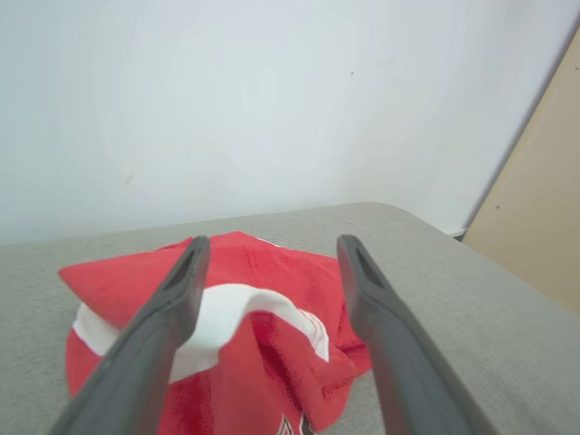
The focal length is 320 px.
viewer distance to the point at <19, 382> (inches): 6.5
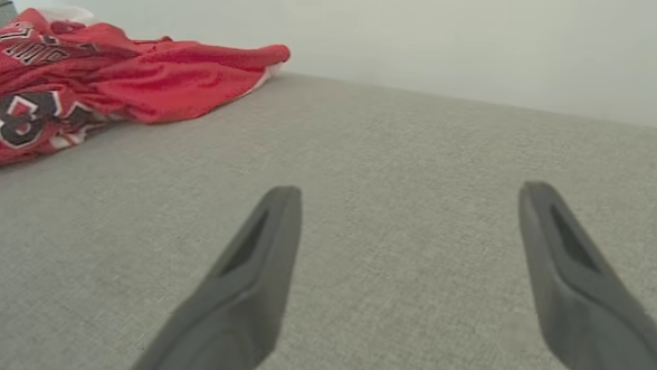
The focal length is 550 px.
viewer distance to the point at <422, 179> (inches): 12.6
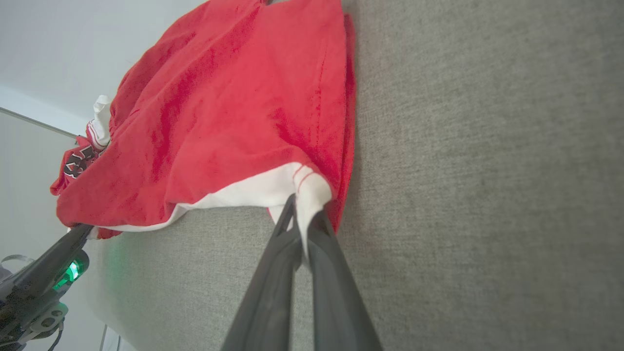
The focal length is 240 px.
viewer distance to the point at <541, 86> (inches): 3.5
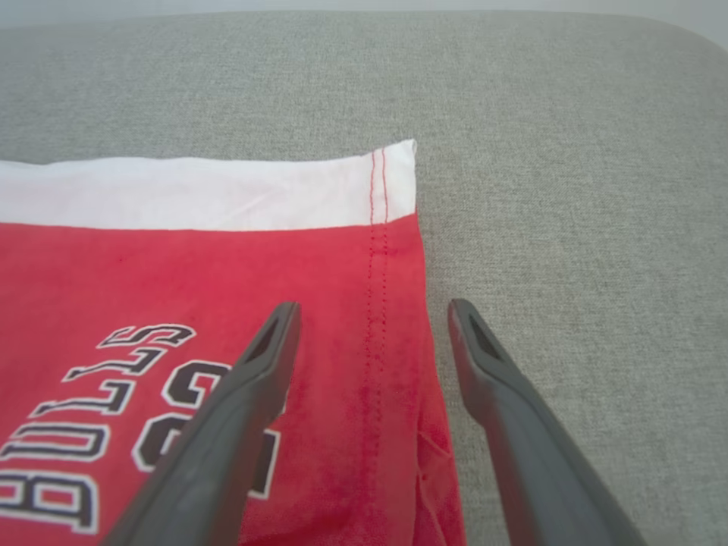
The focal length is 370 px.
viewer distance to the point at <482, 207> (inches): 6.4
